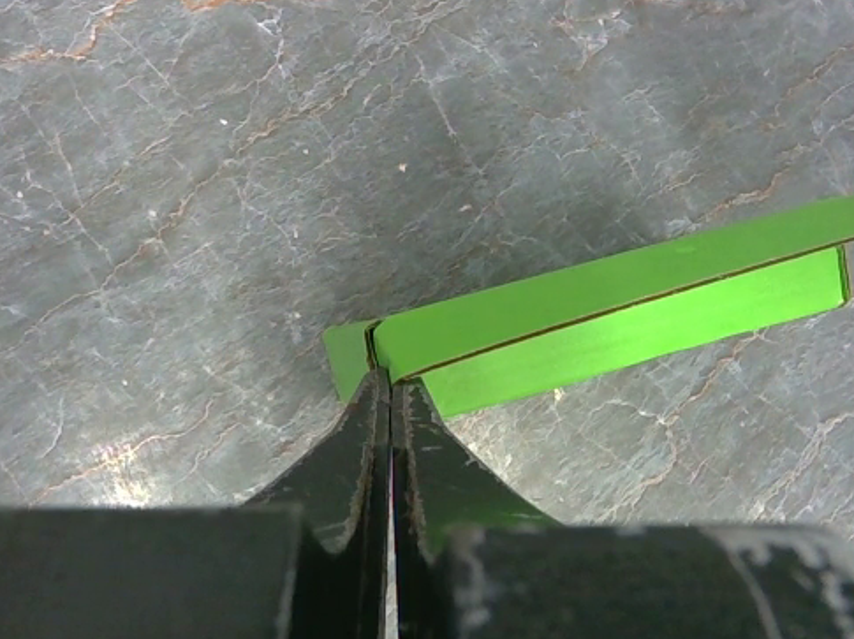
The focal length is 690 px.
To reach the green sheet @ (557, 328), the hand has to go right.
